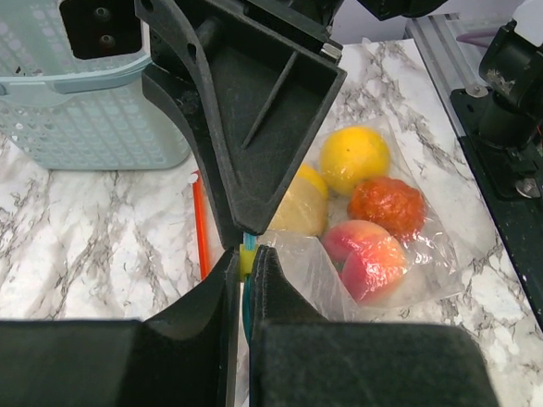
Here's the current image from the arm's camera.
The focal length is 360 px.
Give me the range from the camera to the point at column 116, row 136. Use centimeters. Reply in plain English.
In this image, the depth of the point at column 116, row 136 is roughly 43.4 centimeters.
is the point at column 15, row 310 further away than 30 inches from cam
no
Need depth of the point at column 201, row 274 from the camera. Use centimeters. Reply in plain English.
The camera sees the point at column 201, row 274 at a depth of 39.5 centimeters.
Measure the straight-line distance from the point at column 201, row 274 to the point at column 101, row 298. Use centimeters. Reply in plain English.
A straight line from the point at column 201, row 274 to the point at column 101, row 298 would be 11.6 centimeters long.
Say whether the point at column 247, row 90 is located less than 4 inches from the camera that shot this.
no
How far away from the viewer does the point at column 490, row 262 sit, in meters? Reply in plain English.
Looking through the camera, the point at column 490, row 262 is about 0.387 meters away.
